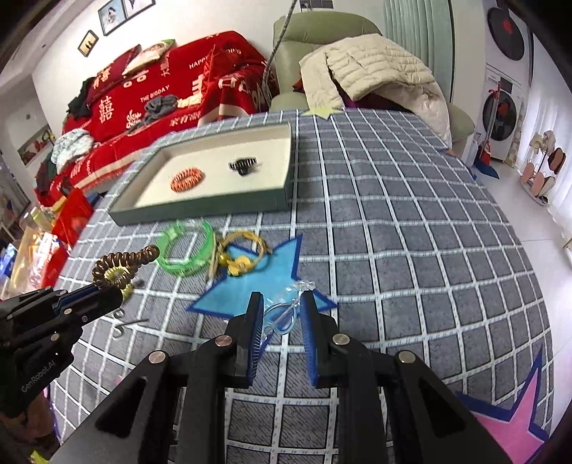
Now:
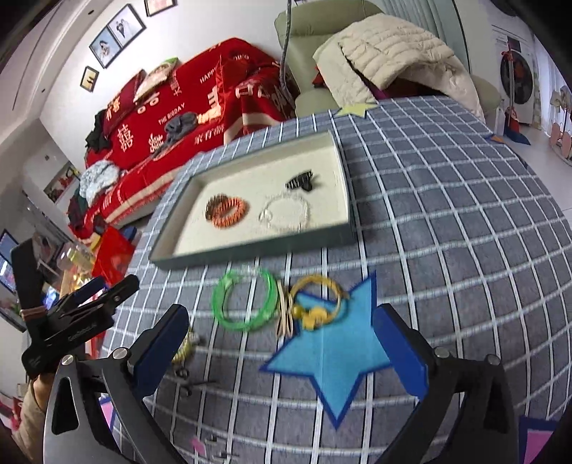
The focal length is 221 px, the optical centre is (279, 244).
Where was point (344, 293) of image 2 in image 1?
[268, 247]
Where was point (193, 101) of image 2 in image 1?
[178, 85]
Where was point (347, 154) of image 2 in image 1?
[301, 145]
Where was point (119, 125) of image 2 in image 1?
[103, 96]
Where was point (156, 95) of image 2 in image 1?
[145, 73]
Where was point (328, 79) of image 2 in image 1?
[307, 84]
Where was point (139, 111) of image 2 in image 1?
[125, 86]
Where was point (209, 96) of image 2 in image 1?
[194, 83]
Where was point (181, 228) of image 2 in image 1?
[141, 191]
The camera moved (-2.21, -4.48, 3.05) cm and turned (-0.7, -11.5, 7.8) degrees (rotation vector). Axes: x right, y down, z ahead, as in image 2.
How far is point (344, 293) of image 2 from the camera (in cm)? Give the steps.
Match in image 1: (268, 247)
Lens distortion: small
With the camera's turn undone = (268, 247) rotated by (0.7, 11.5, -7.8) degrees = (313, 243)
Disparity in y = 243 - 293 = -50 px
Pixels from centre = 243 - 244 = -1 px
Depth = (focal length * move down - pixels from centre * move ahead) / disparity = (221 * (-4.48) - (-1) * 3.05) / (-50) = (-990.08 - (-3.05)) / (-50) = -987.03 / (-50) = 19.7 cm
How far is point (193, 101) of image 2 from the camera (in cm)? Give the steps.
Match in image 1: (178, 85)
Lens distortion: too large to triangulate
Estimated depth ≈ 132.7 cm
